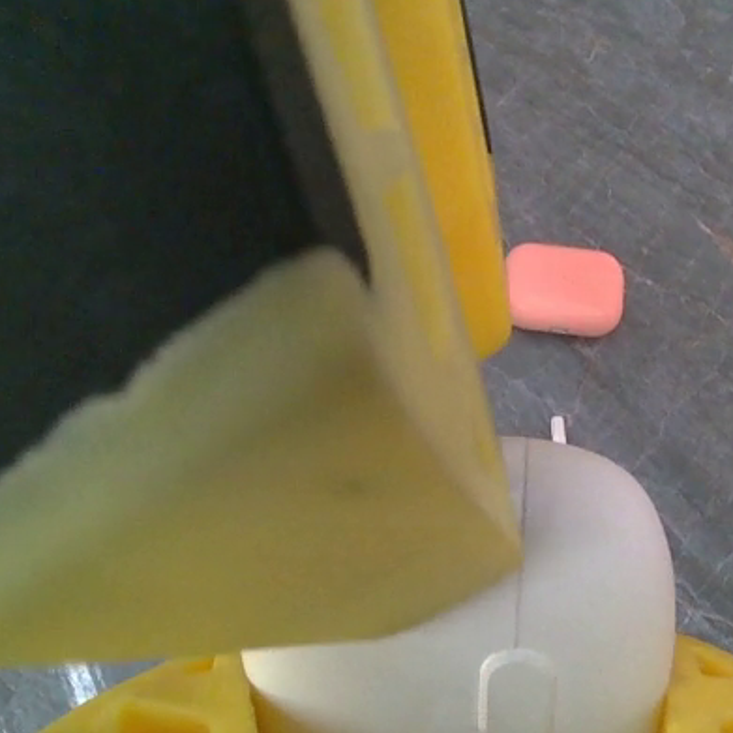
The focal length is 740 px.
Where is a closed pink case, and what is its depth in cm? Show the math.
Pixel: (565, 289)
Endpoints: (561, 333), (568, 249)
Size in pixels = √((568 − 561)² + (333 − 249)²) = 84 px
Real size ≈ 4.2 cm
Distance = focal length × real size / size in pixels = 740 × 4.2 / 84 = 37.0 cm
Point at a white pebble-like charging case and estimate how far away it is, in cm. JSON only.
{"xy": [493, 679], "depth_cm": 6.6}
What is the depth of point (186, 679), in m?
0.08
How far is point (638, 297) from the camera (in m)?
0.37
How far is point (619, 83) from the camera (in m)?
0.43
